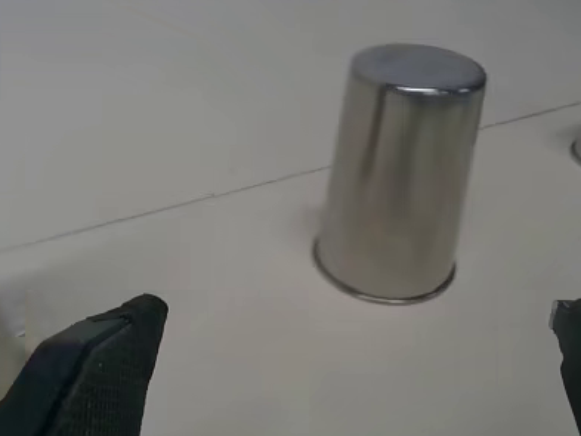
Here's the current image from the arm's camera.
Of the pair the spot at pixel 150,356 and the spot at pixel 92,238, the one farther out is the spot at pixel 92,238.
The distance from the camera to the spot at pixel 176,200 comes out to 0.28 meters.
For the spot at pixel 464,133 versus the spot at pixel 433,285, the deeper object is the spot at pixel 433,285.
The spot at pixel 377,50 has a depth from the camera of 0.21 meters.
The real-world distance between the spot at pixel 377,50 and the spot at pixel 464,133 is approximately 0.04 meters.
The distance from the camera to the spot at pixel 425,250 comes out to 0.22 meters.
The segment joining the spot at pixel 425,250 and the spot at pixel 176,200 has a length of 0.12 meters.
